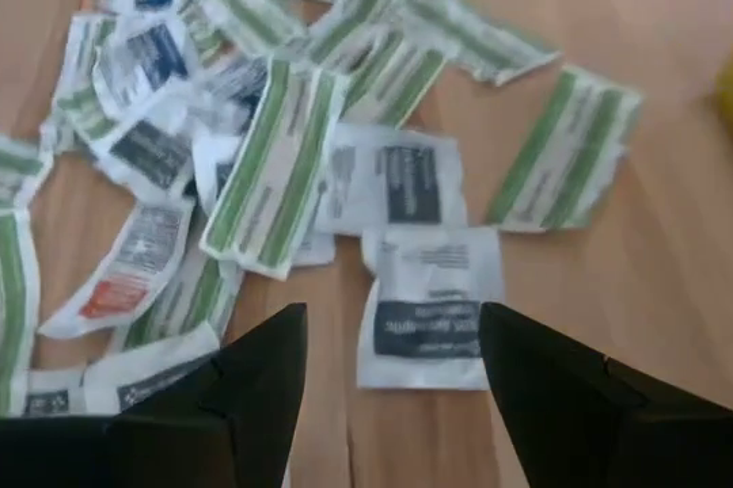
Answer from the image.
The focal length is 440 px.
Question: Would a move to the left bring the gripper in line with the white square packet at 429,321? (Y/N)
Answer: N

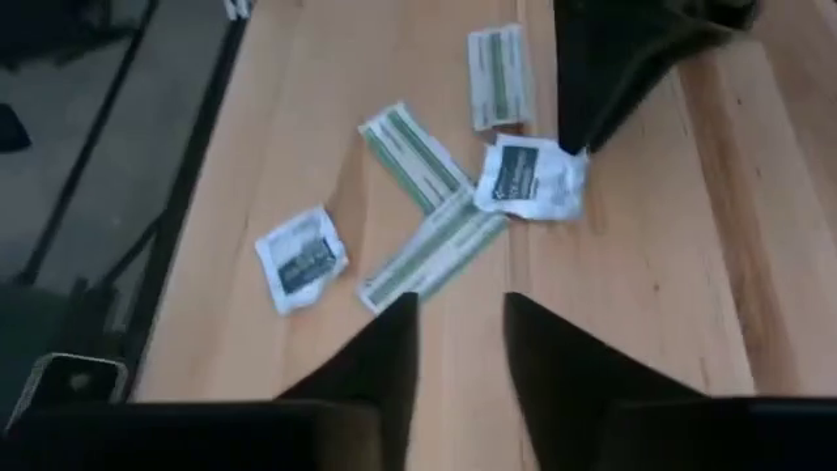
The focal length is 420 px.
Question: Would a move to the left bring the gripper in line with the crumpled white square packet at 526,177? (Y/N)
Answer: N

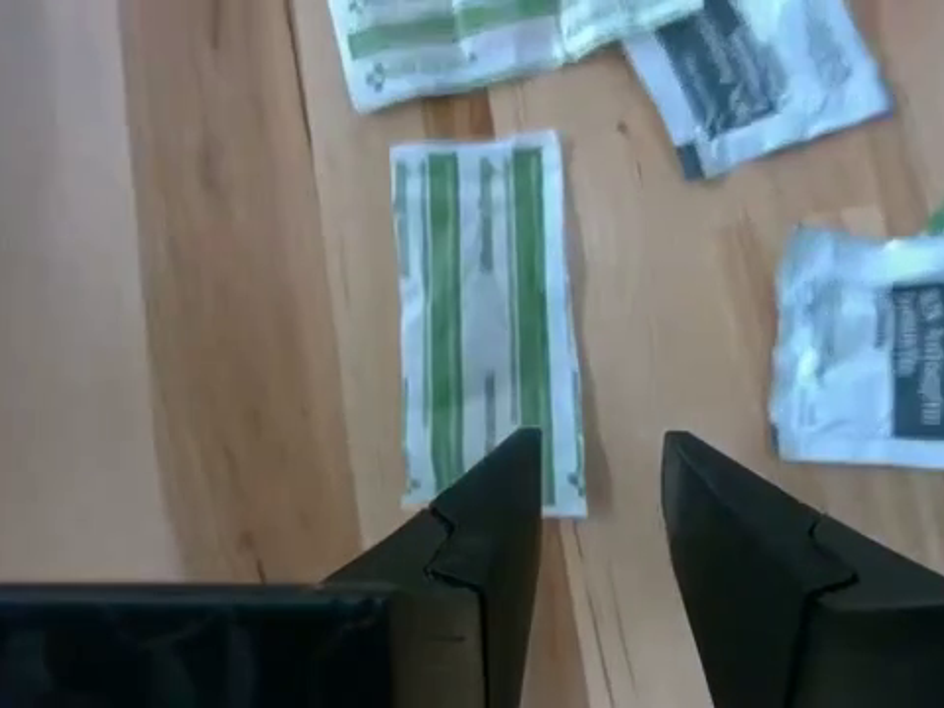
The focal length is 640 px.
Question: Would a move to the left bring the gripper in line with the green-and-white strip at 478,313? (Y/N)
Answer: Y

